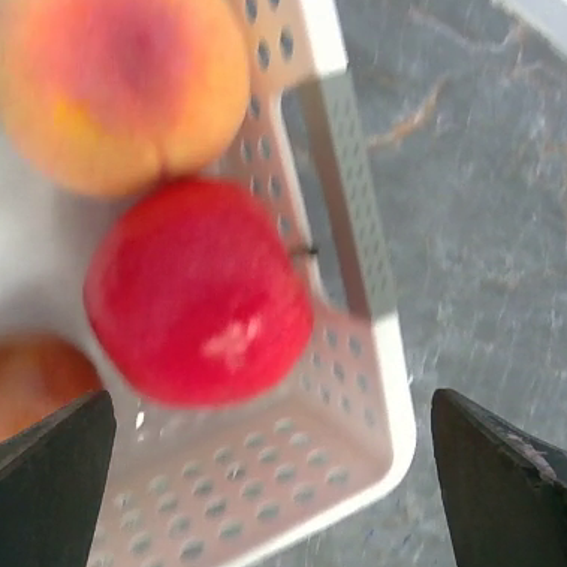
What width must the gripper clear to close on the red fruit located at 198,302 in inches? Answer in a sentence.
The red fruit located at 198,302 has a width of 2.6 in.
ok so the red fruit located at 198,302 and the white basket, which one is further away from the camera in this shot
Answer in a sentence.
Of the red fruit located at 198,302 and the white basket, the one with the larger depth is the white basket.
